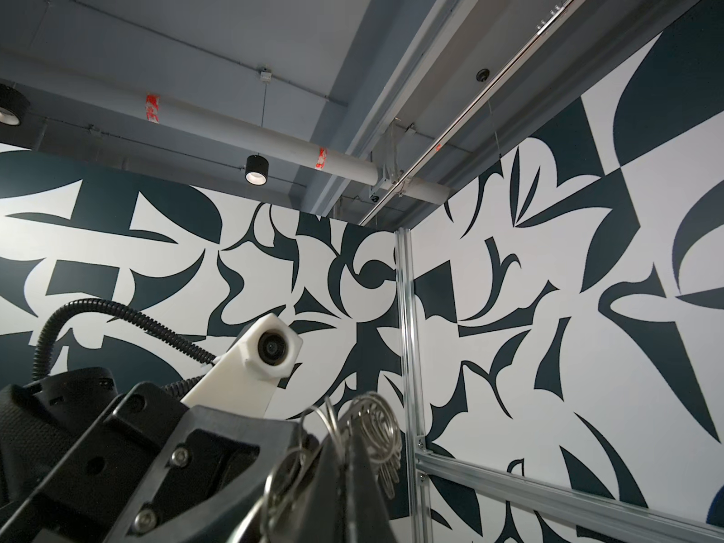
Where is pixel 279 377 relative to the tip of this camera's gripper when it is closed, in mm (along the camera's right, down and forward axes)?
(-44, 9, 89)

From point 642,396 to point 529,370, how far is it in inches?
5.54

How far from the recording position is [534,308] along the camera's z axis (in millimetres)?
514

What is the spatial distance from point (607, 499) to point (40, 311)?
0.874m

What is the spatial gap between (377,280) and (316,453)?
711 millimetres

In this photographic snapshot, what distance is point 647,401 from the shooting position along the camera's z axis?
379 millimetres

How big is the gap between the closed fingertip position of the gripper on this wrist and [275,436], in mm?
24

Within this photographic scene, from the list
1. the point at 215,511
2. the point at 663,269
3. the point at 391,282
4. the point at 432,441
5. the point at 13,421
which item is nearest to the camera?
the point at 215,511

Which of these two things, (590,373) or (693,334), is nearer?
(693,334)

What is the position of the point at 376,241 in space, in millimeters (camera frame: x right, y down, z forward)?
(34, -75, 829)

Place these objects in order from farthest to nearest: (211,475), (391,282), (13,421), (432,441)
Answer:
(391,282) → (432,441) → (13,421) → (211,475)

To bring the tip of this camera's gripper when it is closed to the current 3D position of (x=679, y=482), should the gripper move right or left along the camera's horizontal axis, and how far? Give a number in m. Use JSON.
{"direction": "right", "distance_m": 0.347}

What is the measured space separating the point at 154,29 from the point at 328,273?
2281 mm

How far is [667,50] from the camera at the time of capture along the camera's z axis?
41.1cm

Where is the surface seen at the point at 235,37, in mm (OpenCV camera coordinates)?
(-856, -1475, 2013)

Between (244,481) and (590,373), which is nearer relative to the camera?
(244,481)

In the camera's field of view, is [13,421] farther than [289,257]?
No

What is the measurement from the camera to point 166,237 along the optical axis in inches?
23.51

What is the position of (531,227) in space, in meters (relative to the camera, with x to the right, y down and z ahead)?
(0.287, -0.070, 0.539)

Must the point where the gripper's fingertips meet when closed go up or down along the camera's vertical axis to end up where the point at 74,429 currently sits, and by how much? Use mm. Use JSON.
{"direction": "down", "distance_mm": 33}

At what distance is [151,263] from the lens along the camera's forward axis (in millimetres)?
574

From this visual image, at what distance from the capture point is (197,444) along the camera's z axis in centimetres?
12.3

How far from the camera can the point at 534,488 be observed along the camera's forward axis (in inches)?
17.55

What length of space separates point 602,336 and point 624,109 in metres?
0.291

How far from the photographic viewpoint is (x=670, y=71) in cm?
40.4

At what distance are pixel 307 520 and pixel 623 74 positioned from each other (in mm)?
618

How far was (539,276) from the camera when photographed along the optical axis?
515 mm
